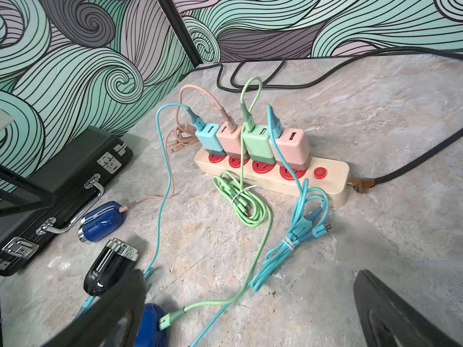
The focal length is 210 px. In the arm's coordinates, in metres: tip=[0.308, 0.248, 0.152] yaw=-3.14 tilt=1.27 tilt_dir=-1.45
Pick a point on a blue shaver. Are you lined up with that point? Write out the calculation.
Blue shaver: pixel (103, 218)
Spot straight below the gripper: (302, 334)
Offset right in the picture ≈ -0.311 m
Offset up in the picture ≈ 0.156 m
Picture right, in the arm's axes = (cos(yaw), sin(yaw)) = (cos(-3.14), sin(-3.14)) = (-1.000, -0.002)
Picture up, in the arm's axes = (-sin(yaw), cos(yaw)) = (0.002, -1.000)
Move = offset right × picture right + offset up × picture up = -0.311 × (-1.000, -0.002) + 0.156 × (0.002, -1.000) = (0.311, -0.155) m
Target = tip + move = (0.308, 0.248) + (0.311, -0.155) = (0.619, 0.093) m
Length of the move = √(0.311² + (-0.155)²) = 0.347 m
Lined up (within 0.02 m)? 0.347 ≥ 0.02, so no
